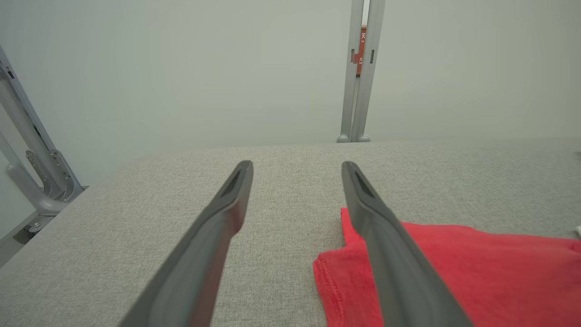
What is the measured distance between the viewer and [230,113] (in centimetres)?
68.9

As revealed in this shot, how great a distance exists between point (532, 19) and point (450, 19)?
0.235 m

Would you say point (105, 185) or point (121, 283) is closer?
point (121, 283)

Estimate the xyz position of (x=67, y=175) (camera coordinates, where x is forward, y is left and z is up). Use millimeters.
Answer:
(763, 806, -77)

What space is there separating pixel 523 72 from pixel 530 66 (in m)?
0.024

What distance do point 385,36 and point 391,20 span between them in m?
0.038

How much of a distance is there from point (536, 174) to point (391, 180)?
22.5 cm

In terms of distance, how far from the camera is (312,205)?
10.56 inches

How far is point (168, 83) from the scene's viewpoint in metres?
0.637

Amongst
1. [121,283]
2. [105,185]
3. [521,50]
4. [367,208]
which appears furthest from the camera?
[521,50]

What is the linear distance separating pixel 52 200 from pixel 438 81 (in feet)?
4.107

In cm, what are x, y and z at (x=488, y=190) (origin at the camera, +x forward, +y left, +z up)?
(28.2, -25.7, -4.6)

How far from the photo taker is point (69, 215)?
285 millimetres

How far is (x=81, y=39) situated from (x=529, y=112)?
1.364 m

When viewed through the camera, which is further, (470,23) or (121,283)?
(470,23)

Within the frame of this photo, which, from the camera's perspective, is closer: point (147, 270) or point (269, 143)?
point (147, 270)

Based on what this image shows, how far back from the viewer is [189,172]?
0.347 m

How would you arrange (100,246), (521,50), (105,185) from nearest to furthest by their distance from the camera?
(100,246) < (105,185) < (521,50)

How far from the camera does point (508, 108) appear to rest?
682 millimetres

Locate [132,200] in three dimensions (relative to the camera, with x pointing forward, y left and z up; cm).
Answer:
(29.6, 21.6, -6.3)

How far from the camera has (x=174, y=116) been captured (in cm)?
68.6

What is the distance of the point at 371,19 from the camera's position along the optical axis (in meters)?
0.564

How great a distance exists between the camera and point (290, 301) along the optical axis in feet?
0.585
